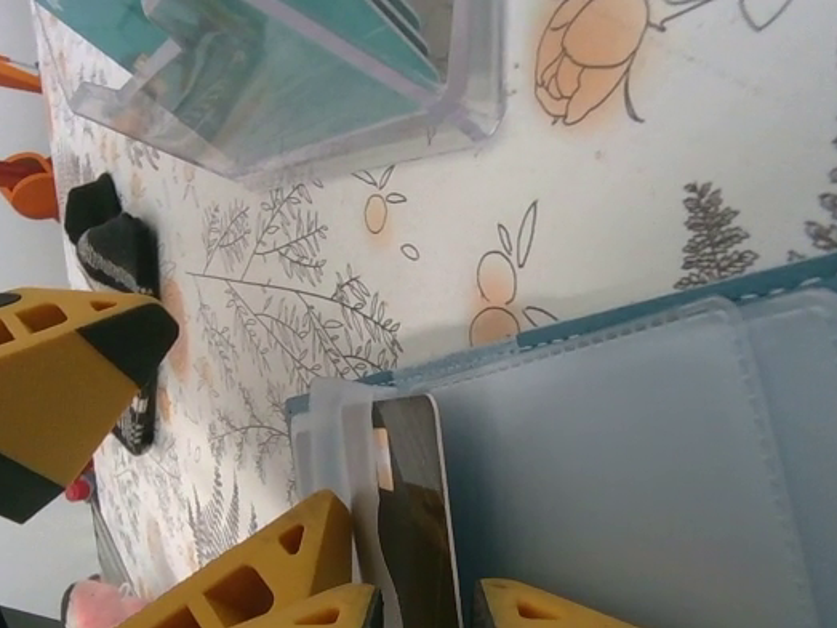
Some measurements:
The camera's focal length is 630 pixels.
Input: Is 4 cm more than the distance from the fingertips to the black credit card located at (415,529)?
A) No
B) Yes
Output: B
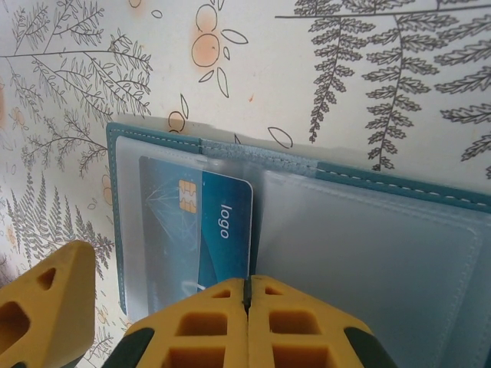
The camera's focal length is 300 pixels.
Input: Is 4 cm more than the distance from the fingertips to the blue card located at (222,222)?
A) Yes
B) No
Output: A
